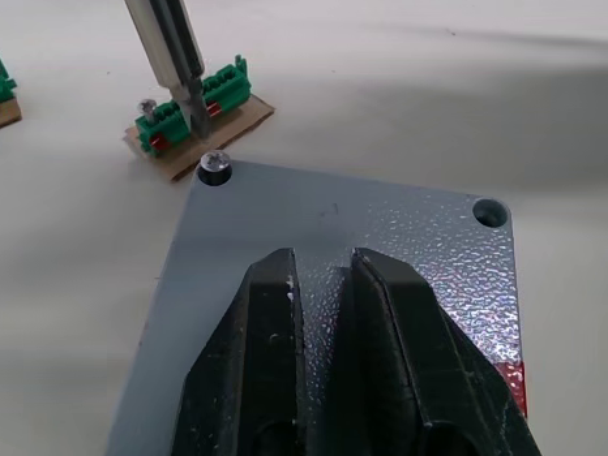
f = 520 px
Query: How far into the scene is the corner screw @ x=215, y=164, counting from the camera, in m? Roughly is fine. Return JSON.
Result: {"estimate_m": 0.11}
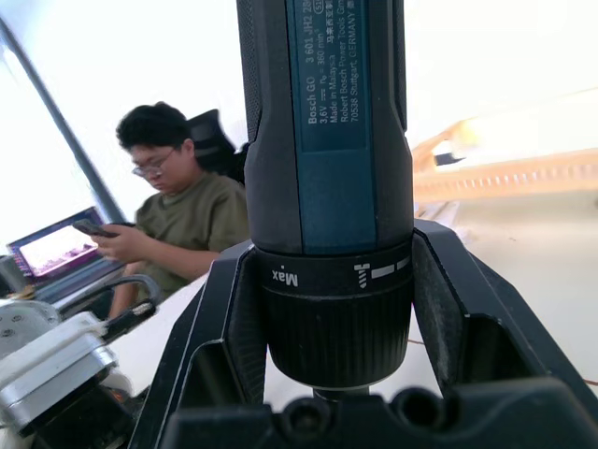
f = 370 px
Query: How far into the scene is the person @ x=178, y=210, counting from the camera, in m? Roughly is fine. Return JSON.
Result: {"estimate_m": 0.99}
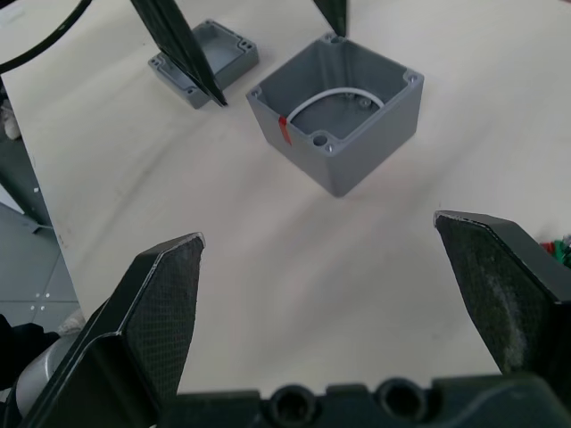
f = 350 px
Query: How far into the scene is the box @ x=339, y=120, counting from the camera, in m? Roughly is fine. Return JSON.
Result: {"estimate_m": 0.23}
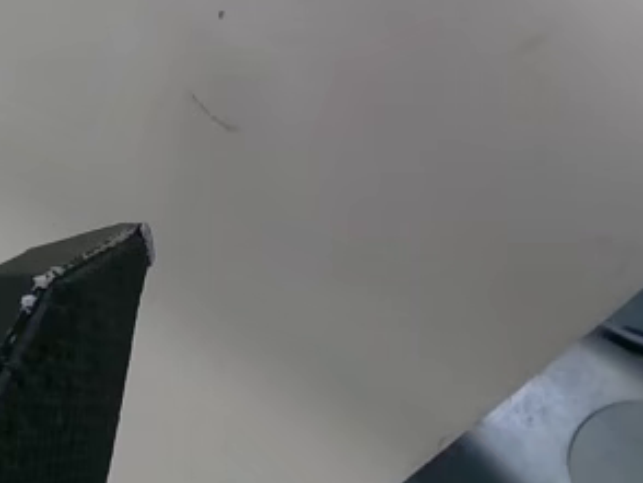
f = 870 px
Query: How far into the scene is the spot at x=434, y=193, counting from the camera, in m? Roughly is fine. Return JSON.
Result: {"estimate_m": 0.18}
